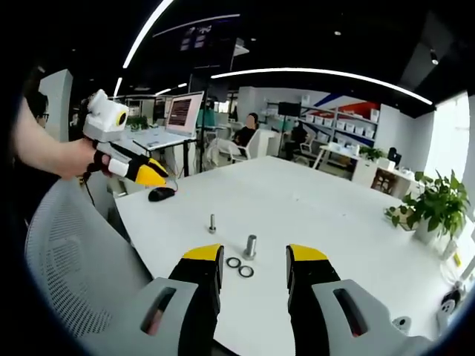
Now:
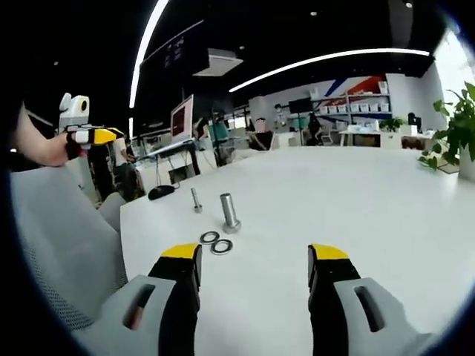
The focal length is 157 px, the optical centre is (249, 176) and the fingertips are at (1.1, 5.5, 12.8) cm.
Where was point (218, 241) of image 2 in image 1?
[241, 267]
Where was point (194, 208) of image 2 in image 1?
[209, 229]
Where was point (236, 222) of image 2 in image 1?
[253, 253]
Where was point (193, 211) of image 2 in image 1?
[206, 230]
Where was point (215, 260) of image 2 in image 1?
[240, 282]
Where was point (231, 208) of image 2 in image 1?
[254, 245]
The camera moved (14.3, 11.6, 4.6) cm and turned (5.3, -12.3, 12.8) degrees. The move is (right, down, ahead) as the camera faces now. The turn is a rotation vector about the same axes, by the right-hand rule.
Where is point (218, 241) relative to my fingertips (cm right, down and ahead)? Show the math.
Match in image 1: (241, 267)
Lens distortion: too large to triangulate
Estimated depth ≈ 22.9 cm
Right of the camera ≈ -4.9 cm
Down from the camera ≈ 10.2 cm
Offset = (right, down, depth) − fingertips = (-4.9, 10.2, 22.9) − (1.1, 5.5, 12.8) = (-6.0, 4.7, 10.1) cm
Would the fingertips close on that exact spot? no
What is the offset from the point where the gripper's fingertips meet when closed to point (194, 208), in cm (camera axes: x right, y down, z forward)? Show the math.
Match in image 1: (209, 229)
Lens distortion: small
Corrected for the turn = (209, 229) rotated by (-5.3, 12.3, -12.8) degrees = (257, 248)
Shift in x = 257 − 194 = 63 px
Pixels from centre = 257 − 249 = 8 px
Depth = (focal length × move right − pixels from centre × move ahead) / shift = (157 × 14.3 − 8 × 4.6) / 63 = (2245.1 − 36.8) / 63 = 2208.3 / 63 = 35.1 cm
Right of the camera ≈ -12.9 cm
Down from the camera ≈ 7.6 cm
Offset = (right, down, depth) − fingertips = (-12.9, 7.6, 35.1) − (1.1, 5.5, 12.8) = (-14.0, 2.1, 22.3) cm
Would the fingertips close on that exact spot? no
